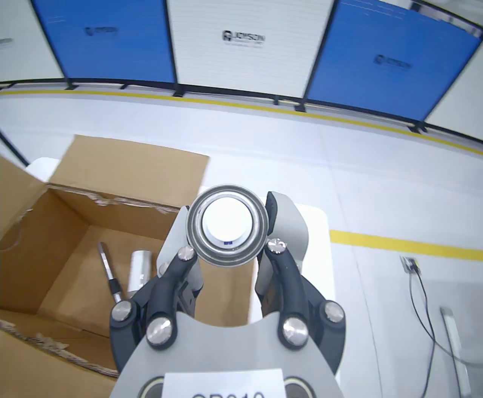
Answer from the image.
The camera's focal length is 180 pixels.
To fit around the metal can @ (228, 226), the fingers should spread 45 millimetres.
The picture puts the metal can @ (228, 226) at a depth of 99 millimetres.
